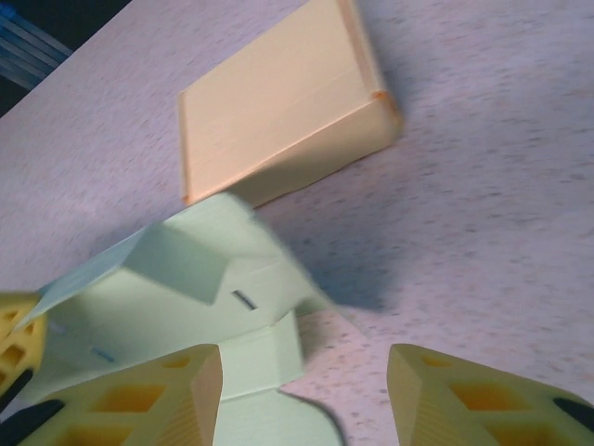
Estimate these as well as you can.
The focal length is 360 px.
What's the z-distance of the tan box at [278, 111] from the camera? 9.0 inches
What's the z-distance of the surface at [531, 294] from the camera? 6.7 inches
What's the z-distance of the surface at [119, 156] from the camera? 15.6 inches
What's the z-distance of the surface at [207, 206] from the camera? 6.9 inches
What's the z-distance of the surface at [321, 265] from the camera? 9.1 inches
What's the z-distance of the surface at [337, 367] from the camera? 8.2 inches
